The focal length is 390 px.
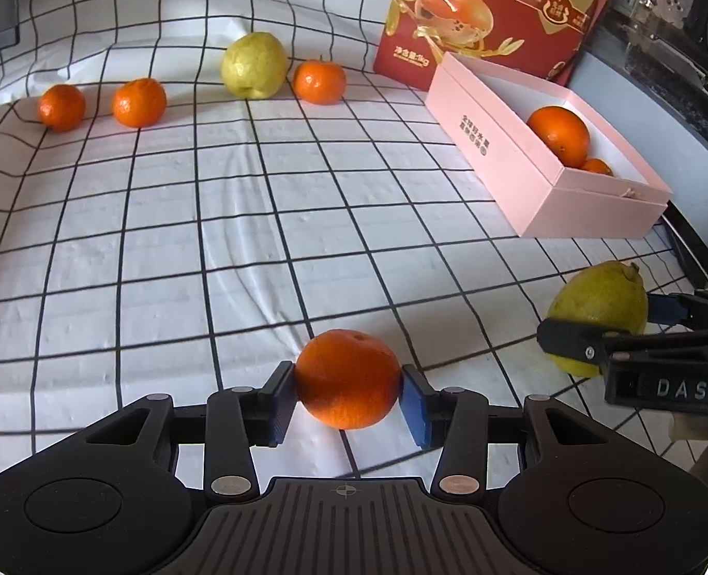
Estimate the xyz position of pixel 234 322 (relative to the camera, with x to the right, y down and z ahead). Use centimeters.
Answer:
(-5.8, 1.7, 18.2)

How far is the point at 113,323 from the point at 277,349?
85mm

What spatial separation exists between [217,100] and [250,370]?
0.859ft

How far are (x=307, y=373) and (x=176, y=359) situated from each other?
0.235 ft

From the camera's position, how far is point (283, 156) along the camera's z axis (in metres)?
0.271

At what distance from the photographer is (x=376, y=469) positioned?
0.506 feet

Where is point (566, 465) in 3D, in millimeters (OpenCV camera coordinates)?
(42, 35, 62)

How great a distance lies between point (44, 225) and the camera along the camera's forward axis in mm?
187

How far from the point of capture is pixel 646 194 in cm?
27.3

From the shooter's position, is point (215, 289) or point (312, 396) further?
point (215, 289)

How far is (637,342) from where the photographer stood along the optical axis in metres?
0.130

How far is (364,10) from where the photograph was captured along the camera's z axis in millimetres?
384

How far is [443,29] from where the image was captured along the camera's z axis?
346 mm

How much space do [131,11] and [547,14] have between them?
1.457 feet

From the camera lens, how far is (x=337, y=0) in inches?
14.48

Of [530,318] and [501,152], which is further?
[501,152]

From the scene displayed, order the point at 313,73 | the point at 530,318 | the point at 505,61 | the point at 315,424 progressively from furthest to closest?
the point at 505,61, the point at 313,73, the point at 530,318, the point at 315,424

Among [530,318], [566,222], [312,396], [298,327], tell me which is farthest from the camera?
[566,222]

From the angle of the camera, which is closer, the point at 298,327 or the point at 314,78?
the point at 298,327

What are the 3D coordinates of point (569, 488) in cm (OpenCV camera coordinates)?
(3.9, 3.6, 5.5)

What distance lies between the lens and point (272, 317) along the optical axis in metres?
0.189

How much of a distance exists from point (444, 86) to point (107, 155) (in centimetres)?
31.1

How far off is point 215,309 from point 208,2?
1.023 feet
